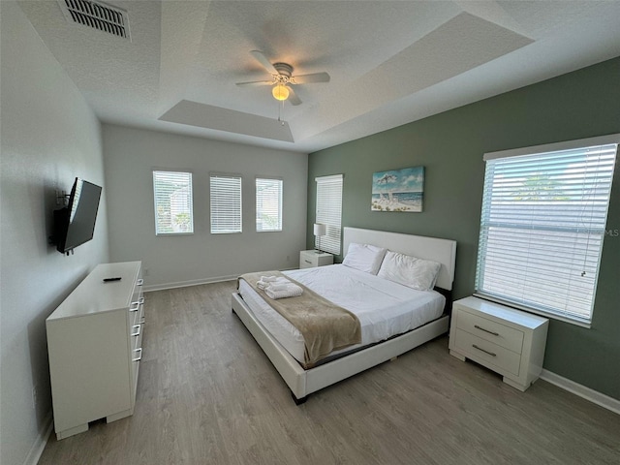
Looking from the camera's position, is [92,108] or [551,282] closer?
[551,282]

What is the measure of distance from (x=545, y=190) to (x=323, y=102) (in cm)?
281

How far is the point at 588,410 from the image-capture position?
2029 mm

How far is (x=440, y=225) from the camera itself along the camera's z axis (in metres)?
3.29

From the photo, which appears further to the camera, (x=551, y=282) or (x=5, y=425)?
(x=551, y=282)

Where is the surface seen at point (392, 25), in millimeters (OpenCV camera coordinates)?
(666, -1662, 2006)

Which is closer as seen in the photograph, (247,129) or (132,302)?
(132,302)

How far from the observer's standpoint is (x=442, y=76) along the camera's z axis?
2.37 metres

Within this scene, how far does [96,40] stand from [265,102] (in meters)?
1.94

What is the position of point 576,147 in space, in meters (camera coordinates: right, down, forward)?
(2.33, -0.74, 2.18)

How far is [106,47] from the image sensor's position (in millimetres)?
2059

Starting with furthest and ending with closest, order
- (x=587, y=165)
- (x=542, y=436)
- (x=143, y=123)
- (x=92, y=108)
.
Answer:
(x=143, y=123) → (x=92, y=108) → (x=587, y=165) → (x=542, y=436)

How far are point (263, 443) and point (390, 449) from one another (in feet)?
2.79

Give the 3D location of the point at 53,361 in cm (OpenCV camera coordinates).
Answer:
(-165, 83, 160)

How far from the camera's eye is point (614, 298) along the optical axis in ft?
6.70

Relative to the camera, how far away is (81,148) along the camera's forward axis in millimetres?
2740

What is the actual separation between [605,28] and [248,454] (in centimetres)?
371

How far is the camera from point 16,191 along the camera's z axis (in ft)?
4.93

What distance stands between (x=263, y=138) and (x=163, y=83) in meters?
1.93

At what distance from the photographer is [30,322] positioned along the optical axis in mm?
1582

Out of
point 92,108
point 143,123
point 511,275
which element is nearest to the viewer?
point 511,275

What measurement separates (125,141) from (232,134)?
1.67 meters

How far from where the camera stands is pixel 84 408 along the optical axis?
170cm
